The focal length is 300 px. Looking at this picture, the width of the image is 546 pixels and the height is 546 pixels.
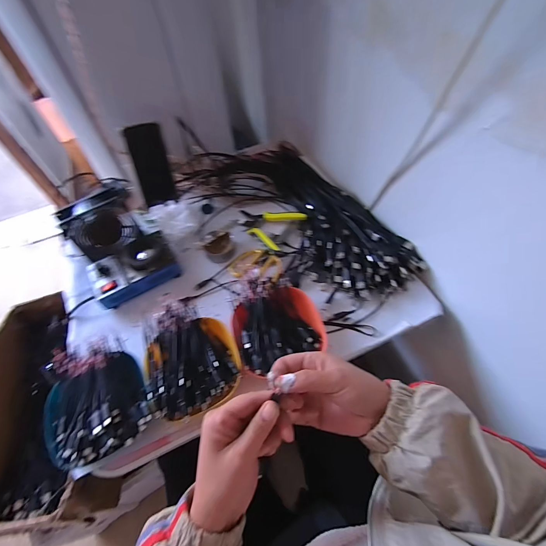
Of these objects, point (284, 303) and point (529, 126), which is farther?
point (284, 303)

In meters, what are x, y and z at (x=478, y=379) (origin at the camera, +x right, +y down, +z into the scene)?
(0.342, 0.177, 0.507)

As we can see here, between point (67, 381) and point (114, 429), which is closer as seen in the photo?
point (114, 429)

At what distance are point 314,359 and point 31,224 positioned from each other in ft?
5.37

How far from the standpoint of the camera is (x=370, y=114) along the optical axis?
1.623 ft

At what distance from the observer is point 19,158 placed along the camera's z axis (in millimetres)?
1099

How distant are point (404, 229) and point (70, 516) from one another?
0.74m

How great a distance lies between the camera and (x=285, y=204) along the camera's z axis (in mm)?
642

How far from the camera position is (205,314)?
1.671 ft

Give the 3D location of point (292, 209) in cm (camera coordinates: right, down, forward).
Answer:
(4.0, -13.2, 63.3)

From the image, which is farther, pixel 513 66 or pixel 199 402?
pixel 199 402

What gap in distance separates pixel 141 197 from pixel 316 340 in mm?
492

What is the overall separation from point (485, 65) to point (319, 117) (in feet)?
1.25

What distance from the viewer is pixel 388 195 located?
0.55 m

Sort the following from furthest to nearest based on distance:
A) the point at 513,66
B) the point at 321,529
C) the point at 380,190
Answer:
the point at 380,190 > the point at 321,529 > the point at 513,66

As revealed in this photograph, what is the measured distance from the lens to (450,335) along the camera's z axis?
0.53m

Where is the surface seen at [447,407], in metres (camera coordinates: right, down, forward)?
(0.163, 0.127, 0.286)

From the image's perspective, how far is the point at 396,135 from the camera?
45.7cm

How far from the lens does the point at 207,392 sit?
1.384ft

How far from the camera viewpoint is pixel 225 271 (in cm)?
57.7

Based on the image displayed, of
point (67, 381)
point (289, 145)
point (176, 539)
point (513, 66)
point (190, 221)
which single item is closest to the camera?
point (176, 539)

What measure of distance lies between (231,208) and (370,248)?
0.30 m

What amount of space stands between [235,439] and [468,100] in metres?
0.43
